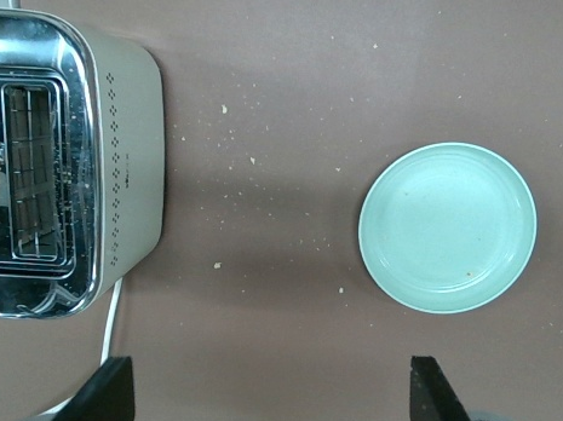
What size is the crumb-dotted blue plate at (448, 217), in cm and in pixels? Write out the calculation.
Actual span ≈ 20.0 cm
Edges: (358, 228), (535, 228)
Span in pixels = 535 − 358 = 177 px
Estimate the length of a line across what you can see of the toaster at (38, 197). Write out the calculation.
Actual span ≈ 24.1 cm
Edges: (38, 12), (38, 317)
Span in pixels = 317 − 12 = 305 px
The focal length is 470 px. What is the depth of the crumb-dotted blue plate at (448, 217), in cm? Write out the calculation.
Distance = focal length × actual span ÷ span in pixels = 470 × 20.0 ÷ 177 = 53.1 cm
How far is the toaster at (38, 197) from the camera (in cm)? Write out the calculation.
Distance = focal length × actual span ÷ span in pixels = 470 × 24.1 ÷ 305 = 37.1 cm
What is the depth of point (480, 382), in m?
0.581
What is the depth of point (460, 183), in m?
0.532
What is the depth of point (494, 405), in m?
0.587
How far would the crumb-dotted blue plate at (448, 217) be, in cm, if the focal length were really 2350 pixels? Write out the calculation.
Distance = focal length × actual span ÷ span in pixels = 2350 × 20.0 ÷ 177 = 265.5 cm
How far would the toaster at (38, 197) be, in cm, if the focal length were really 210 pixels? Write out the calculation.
Distance = focal length × actual span ÷ span in pixels = 210 × 24.1 ÷ 305 = 16.6 cm
